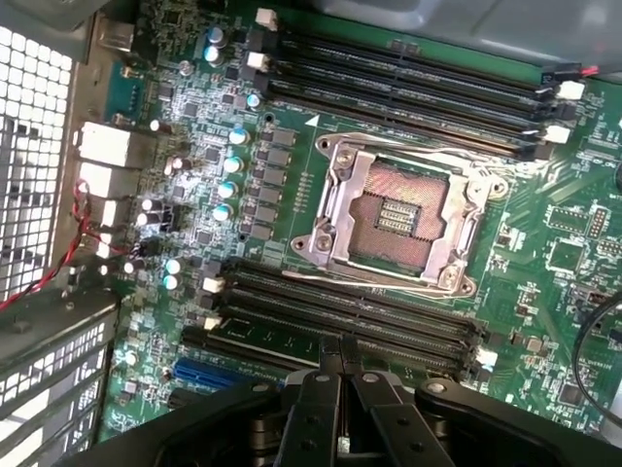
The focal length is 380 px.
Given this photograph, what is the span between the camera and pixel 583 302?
7.97 inches

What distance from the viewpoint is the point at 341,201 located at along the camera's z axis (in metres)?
0.198

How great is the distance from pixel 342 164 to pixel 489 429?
13.9 cm

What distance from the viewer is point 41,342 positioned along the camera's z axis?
6.63 inches

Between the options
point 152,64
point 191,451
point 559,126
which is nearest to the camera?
point 191,451

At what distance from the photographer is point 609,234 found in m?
0.197

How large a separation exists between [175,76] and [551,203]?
211 millimetres

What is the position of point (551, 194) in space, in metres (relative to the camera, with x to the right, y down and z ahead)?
(0.125, -0.023, 0.197)

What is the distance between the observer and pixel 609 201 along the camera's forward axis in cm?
19.5

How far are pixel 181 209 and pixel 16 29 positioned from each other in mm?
103

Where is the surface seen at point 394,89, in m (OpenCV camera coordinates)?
(0.043, -0.076, 0.195)

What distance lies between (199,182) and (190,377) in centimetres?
11.1

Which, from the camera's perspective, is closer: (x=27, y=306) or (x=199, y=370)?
(x=27, y=306)

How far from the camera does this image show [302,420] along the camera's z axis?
8.4cm

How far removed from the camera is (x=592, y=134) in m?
0.191

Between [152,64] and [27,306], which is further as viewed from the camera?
[152,64]

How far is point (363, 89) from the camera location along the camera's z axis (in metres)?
0.195

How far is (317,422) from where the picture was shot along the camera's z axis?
84mm

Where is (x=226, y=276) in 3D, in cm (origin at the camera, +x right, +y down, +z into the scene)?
(-4.6, 2.1, 21.0)

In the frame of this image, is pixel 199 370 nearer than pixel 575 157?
No

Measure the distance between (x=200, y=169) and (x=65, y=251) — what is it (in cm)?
8.1

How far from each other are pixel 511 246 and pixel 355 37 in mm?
136

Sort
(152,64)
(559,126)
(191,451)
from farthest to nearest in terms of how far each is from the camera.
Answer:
1. (152,64)
2. (559,126)
3. (191,451)
